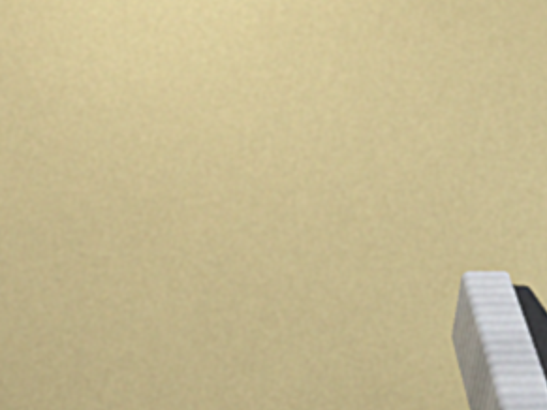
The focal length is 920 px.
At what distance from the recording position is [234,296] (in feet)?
0.482

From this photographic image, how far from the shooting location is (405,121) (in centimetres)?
16.5

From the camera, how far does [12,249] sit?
0.149 m

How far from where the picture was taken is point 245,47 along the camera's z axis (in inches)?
6.75

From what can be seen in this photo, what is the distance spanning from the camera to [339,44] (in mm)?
173

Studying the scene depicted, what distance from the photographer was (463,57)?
6.82 inches

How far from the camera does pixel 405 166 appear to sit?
16.1 centimetres

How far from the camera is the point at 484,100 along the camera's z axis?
169mm

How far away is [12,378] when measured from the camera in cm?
13.8
